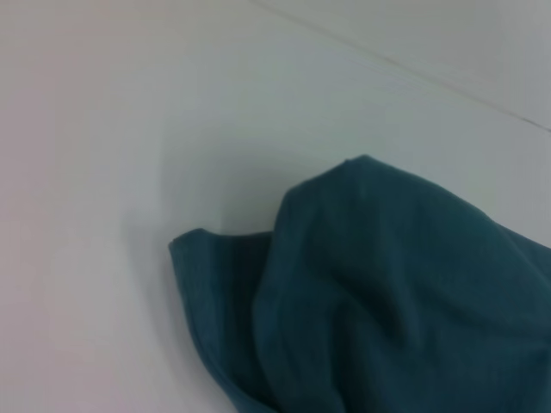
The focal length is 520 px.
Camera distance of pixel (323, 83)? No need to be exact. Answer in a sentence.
The range from the camera to pixel (323, 83) is 33 cm.
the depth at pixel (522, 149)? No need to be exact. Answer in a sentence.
Pixel (522, 149) lies at roughly 41 cm from the camera.
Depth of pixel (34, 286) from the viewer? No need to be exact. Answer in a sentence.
The distance between the lens and pixel (34, 286) is 18 cm.
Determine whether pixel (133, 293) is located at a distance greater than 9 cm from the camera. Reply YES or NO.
YES
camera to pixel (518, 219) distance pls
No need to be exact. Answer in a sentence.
In this image, the depth of pixel (518, 219) is roughly 36 cm.
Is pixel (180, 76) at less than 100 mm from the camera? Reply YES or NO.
NO
